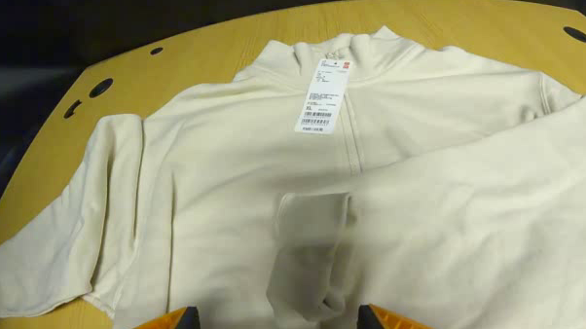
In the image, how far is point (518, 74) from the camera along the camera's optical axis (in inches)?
10.39

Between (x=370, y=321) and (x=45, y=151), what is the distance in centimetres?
53.4

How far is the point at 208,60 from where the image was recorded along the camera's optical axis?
0.429 metres

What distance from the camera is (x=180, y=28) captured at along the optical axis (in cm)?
52.0

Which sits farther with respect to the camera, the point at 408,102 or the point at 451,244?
the point at 408,102

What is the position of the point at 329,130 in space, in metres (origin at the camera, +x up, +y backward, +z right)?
(0.034, -0.278, 0.033)

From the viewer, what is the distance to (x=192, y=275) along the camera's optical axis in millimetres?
212

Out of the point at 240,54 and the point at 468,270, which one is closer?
the point at 468,270

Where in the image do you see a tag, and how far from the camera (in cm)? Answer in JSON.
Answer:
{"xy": [322, 97], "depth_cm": 30.6}

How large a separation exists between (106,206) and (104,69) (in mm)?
433

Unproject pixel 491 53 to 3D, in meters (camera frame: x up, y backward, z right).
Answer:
(0.165, -0.321, 0.258)

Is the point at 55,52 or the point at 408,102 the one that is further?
the point at 55,52

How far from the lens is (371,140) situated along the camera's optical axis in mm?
260

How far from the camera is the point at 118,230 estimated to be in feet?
0.816

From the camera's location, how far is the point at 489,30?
0.359m

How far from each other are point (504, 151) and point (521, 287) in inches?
4.82

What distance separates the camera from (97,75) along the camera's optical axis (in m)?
0.525

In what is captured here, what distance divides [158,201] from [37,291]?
0.208 meters
